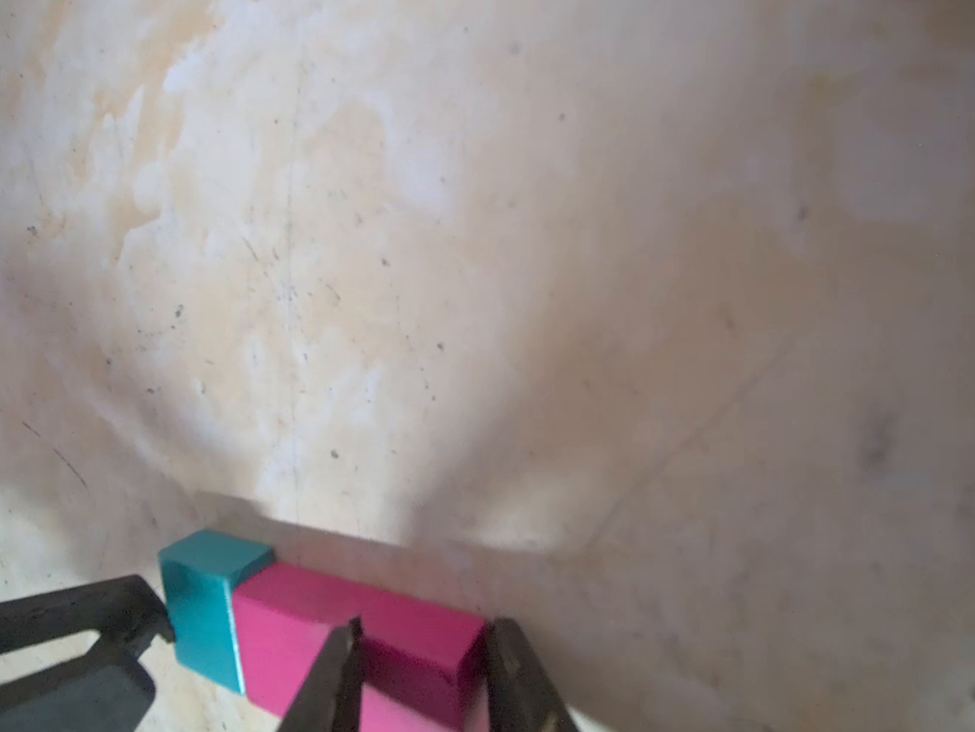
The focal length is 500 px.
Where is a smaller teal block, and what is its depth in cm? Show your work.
Location: (209, 563)
Edges: (191, 669), (221, 533)
Span in the image = √((221 − 191)² + (669 − 533)²) = 139 px
Real span ≈ 3.6 cm
Distance = focal length × real span ÷ span in the image = 500 × 3.6 ÷ 139 = 12.9 cm
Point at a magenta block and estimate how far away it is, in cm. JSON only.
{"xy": [425, 686], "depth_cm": 9.4}
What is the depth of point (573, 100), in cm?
7.6
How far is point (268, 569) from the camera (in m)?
0.13
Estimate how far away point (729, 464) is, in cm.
7.4
